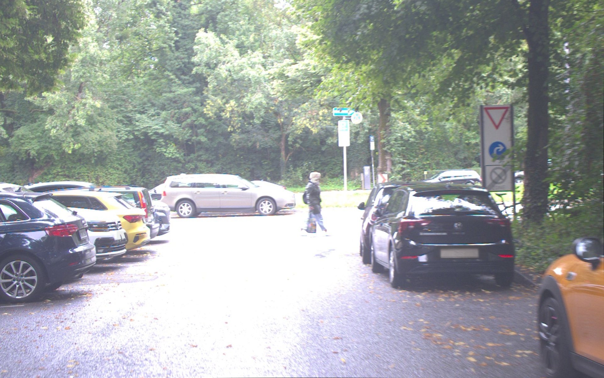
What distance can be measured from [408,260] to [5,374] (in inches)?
281

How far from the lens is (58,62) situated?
944 inches

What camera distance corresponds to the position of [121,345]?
381 inches

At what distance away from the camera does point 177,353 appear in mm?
9147

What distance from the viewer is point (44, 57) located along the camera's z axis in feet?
73.3

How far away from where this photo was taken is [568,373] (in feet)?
24.3

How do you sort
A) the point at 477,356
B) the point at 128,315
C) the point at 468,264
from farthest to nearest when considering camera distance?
the point at 468,264, the point at 128,315, the point at 477,356

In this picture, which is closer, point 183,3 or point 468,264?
point 468,264

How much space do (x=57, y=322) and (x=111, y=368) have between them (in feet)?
10.2

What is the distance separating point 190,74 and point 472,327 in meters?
68.2

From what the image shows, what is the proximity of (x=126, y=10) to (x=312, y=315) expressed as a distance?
5897 cm

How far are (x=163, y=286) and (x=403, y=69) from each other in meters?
8.08

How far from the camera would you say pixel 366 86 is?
2738 centimetres

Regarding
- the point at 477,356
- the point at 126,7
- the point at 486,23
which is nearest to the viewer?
the point at 477,356

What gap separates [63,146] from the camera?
235 ft

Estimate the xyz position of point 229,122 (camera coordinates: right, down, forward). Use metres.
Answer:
(-4.96, -4.35, 75.36)

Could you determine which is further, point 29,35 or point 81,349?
point 29,35

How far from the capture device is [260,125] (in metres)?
77.8

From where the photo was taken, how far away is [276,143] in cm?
7757

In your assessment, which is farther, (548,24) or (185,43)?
(185,43)

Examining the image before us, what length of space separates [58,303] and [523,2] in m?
12.0

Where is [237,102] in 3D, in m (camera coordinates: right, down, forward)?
(-4.56, -5.91, 77.88)

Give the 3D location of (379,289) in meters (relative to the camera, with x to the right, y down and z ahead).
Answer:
(1.10, 1.43, 14.91)
